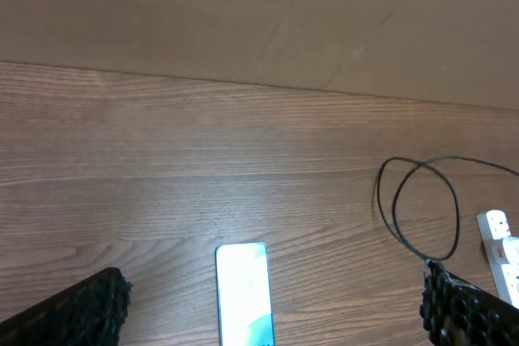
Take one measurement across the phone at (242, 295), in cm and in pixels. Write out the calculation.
Actual size ≈ 7.3 cm
Edge pixels: (218, 297), (269, 293)
Size in the image = √((269 − 218)² + (297 − 293)²) = 51 px
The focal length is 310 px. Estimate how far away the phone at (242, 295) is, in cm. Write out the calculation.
Depth = focal length × actual size ÷ size in the image = 310 × 7.3 ÷ 51 = 44.4 cm
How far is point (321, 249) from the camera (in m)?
0.515
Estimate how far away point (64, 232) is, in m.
0.395
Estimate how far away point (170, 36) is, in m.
0.418
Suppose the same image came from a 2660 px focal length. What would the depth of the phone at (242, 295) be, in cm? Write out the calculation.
Depth = focal length × actual size ÷ size in the image = 2660 × 7.3 ÷ 51 = 380.7 cm
